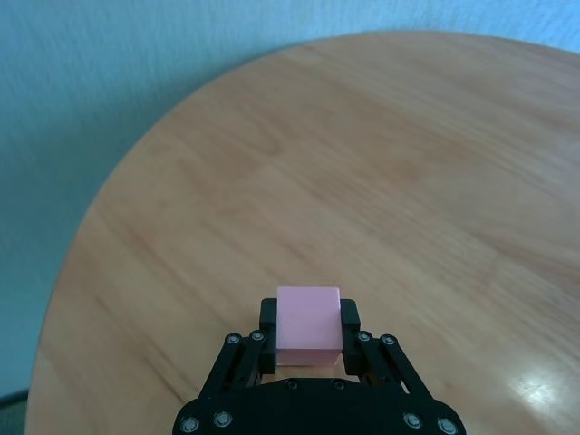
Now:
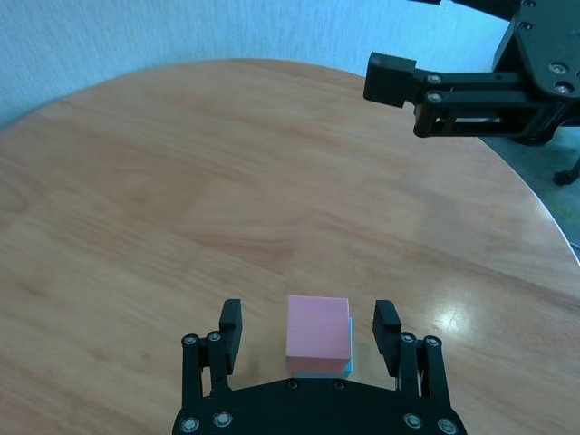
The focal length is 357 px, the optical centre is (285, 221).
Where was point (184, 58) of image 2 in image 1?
[432, 27]
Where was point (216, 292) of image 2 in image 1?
[530, 323]
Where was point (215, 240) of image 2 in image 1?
[516, 252]
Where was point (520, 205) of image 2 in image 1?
out of view
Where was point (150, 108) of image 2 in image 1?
[406, 73]
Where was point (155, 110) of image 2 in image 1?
[412, 76]
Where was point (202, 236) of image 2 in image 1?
[497, 242]
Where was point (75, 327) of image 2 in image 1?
hidden
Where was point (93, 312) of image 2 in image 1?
[370, 301]
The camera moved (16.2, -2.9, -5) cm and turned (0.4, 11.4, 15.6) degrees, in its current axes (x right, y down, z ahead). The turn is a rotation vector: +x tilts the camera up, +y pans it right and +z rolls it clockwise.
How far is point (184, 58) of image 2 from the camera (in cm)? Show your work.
In image 1: (432, 27)
Lens distortion: small
Corrected for the turn = (432, 27) rotated by (-0.4, -11.4, -15.6) degrees = (302, 17)
Parallax in x = 302 - 184 = 118 px
Pixels from centre = 302 - 285 = 17 px
Depth = (focal length * move right - pixels from centre * move ahead) / parallax = (357 * 16.2 - 17 * (-5)) / 118 = (5783.4 - (-85)) / 118 = 5868.4 / 118 = 49.7 cm
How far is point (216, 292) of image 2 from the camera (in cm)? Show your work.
In image 1: (530, 323)
Lens distortion: small
Corrected for the turn = (530, 323) rotated by (-0.4, -11.4, -15.6) degrees = (454, 261)
Parallax in x = 454 - 216 = 238 px
Pixels from centre = 454 - 285 = 169 px
Depth = (focal length * move right - pixels from centre * move ahead) / parallax = (357 * 16.2 - 169 * (-5)) / 238 = (5783.4 - (-845)) / 238 = 6628.4 / 238 = 27.9 cm
